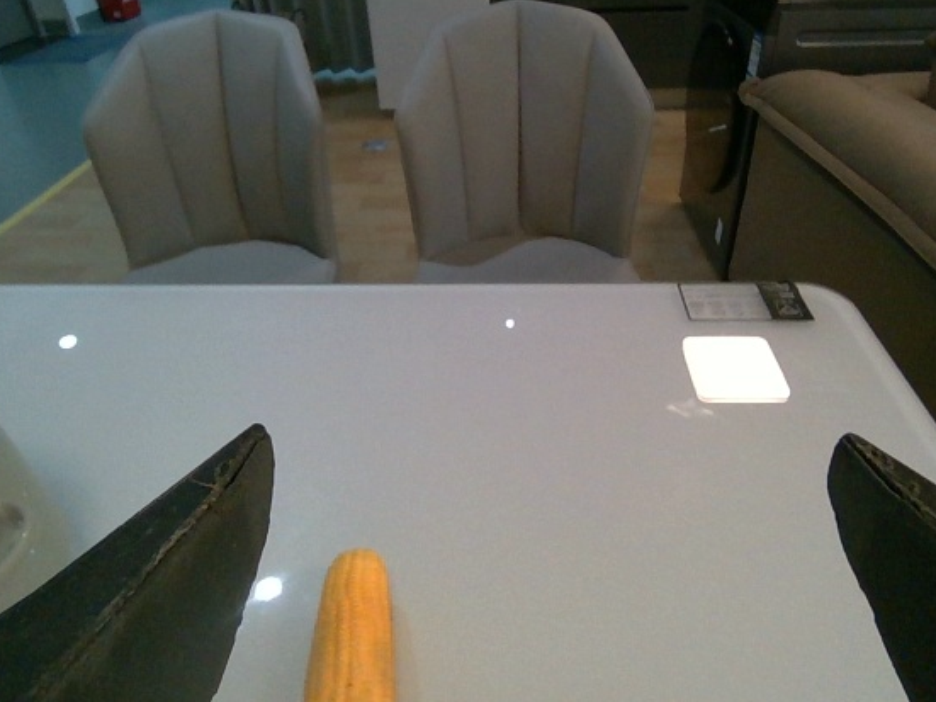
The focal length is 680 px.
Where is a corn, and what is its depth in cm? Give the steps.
Location: (354, 626)
Opposite edges: (315, 625), (393, 625)
Size in the image = 393 − 315 = 78 px
Real size ≈ 4.6 cm
Depth = focal length × real size ÷ size in the image = 680 × 4.6 ÷ 78 = 40.1 cm
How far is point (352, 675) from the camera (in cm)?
36.3
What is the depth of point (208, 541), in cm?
7.9
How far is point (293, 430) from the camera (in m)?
0.613
